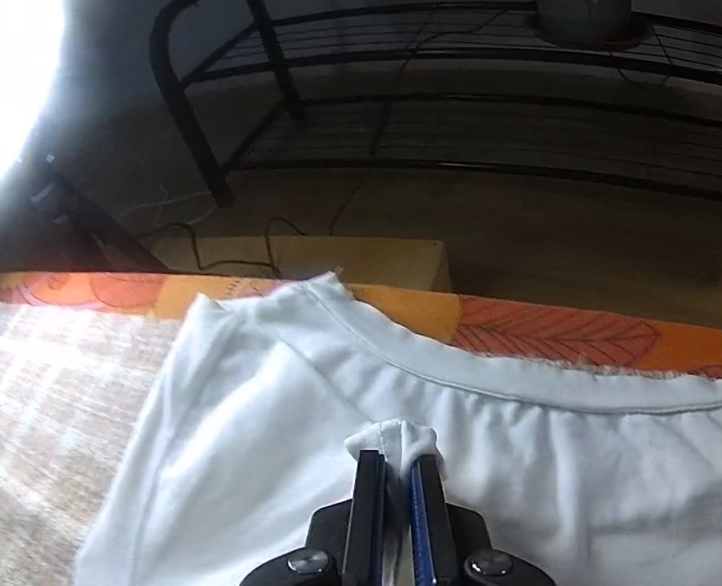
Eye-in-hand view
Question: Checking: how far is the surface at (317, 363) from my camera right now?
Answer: About 18.0 centimeters

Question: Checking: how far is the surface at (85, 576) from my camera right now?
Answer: About 13.9 centimeters

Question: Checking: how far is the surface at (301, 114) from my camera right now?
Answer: About 102.9 centimeters

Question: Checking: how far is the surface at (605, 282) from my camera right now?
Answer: About 58.2 centimeters

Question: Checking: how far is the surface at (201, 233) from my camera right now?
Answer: About 84.9 centimeters

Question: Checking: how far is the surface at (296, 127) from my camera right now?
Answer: About 100.0 centimeters

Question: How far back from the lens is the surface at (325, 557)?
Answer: About 8.0 centimeters

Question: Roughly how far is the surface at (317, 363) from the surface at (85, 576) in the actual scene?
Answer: About 12.4 centimeters

